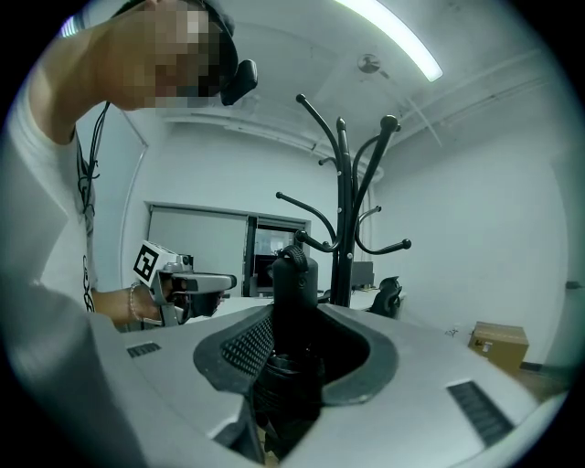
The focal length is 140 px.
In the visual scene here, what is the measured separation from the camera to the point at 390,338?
4.8cm

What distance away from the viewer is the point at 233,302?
52.81 inches

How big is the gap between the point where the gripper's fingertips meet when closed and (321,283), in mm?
2107

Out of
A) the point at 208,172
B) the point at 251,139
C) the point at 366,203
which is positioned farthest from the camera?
the point at 366,203

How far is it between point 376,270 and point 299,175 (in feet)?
7.46

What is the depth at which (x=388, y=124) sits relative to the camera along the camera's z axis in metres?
0.12

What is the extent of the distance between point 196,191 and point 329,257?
2.12 metres

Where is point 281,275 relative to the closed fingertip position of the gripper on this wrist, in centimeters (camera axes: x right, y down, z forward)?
(-0.3, -2.2, -0.7)

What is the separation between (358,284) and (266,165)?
2.35 m

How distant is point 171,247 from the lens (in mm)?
1398

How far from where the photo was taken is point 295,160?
2.06m

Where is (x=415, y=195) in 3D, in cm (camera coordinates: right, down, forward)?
(202.8, -65.4, 186.1)

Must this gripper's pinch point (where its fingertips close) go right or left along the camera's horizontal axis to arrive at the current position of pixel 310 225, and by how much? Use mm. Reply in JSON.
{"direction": "right", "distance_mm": 226}

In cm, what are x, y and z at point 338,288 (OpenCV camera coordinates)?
(9.4, 12.1, 28.6)

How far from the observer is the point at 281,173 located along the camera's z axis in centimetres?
195.2

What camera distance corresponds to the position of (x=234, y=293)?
1673 mm

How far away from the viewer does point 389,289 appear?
1.04m

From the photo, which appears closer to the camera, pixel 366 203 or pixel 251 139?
pixel 251 139

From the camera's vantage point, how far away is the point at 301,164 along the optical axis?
2.10 metres

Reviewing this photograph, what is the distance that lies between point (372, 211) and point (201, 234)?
186.7cm

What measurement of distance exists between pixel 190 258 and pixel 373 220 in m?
3.07

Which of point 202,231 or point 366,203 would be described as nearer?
point 202,231

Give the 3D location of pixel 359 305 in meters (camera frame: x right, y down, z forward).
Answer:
(0.770, 0.874, 1.469)

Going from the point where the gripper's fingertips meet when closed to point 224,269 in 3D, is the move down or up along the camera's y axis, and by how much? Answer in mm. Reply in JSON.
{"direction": "down", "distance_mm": 414}

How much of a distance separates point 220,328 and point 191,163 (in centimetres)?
221.5

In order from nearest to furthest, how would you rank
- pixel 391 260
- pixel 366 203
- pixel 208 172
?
pixel 208 172 < pixel 391 260 < pixel 366 203
